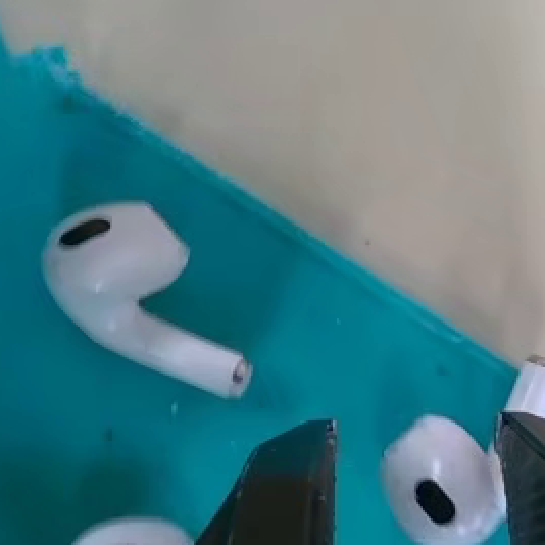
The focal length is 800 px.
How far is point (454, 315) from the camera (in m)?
0.138
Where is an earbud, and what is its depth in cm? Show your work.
Pixel: (111, 254)
Edges: (67, 219), (240, 392)
Apparent span = sqrt((240 - 67)^2 + (392 - 219)^2) = 245 px
True span ≈ 3.4 cm
Depth = focal length * true span / apparent span = 800 * 3.4 / 245 = 11.1 cm
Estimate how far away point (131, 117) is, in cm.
12.9
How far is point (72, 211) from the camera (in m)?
0.123
